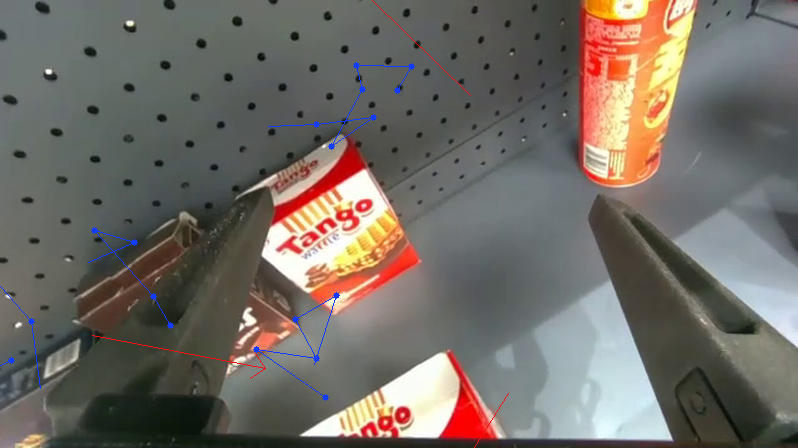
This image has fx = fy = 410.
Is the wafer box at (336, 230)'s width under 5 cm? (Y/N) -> N
